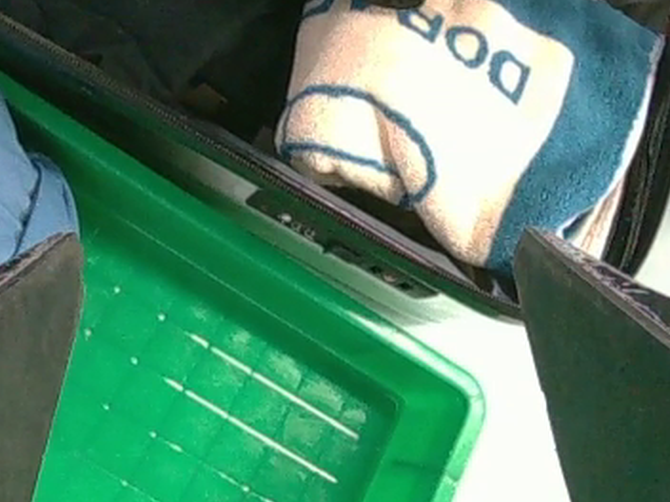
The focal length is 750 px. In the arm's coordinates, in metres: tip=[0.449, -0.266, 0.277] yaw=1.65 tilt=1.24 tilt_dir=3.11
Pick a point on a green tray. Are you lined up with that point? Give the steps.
Green tray: at (259, 447)
Where the gripper would land if it went straight down: (151, 351)
Offset right in the picture ≈ 0.058 m
Offset up in the picture ≈ -0.047 m
Picture right, in the arm's axes = (cos(yaw), sin(yaw)) = (cos(1.65), sin(1.65)) = (-0.079, 0.997)
Picture up, in the arm's axes = (-sin(yaw), cos(yaw)) = (-0.997, -0.079)
Move = offset right × picture right + offset up × picture up = 0.058 × (-0.079, 0.997) + (-0.047) × (-0.997, -0.079) = (0.042, 0.062) m
Target = tip + move = (0.449, -0.266) + (0.042, 0.062) = (0.491, -0.204) m
Distance to move = √(0.042² + 0.062²) = 0.075 m
Lined up (within 0.02 m)? 0.075 ≥ 0.02, so no
